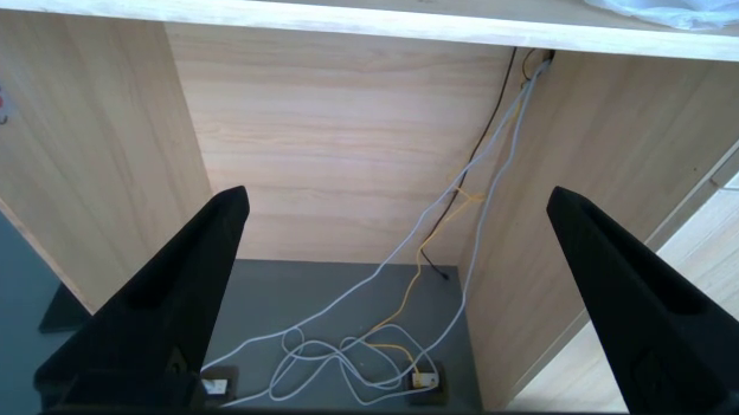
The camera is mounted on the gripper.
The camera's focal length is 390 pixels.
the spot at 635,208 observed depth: 54.3 centimeters
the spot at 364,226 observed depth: 121.0 centimeters
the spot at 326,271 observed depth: 129.6 centimeters
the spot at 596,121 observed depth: 64.2 centimeters
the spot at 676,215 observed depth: 47.4 centimeters
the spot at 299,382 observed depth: 108.4 centimeters
